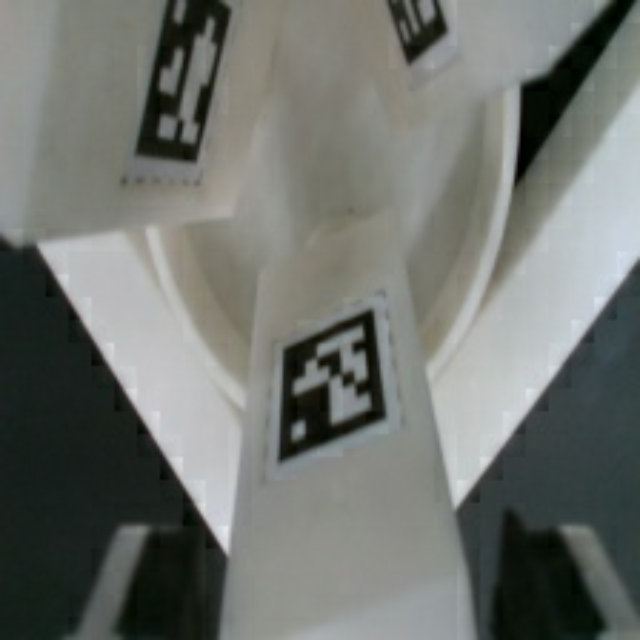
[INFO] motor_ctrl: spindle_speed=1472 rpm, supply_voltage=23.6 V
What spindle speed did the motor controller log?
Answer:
The logged spindle speed was 1472 rpm.
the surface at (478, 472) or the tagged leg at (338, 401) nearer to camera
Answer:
tagged leg at (338, 401)
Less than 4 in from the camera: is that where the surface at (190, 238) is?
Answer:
Nope
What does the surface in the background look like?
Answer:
Plain and dark grey
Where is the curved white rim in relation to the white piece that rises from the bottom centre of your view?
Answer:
The curved rim is behind the white piece, showing on both sides of it.
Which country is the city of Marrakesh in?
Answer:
Marrakesh is in Morocco.
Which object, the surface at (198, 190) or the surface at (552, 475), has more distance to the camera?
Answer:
surface at (552, 475)
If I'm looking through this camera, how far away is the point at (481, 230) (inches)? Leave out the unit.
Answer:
4.8
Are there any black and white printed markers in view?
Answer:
Yes, there are.
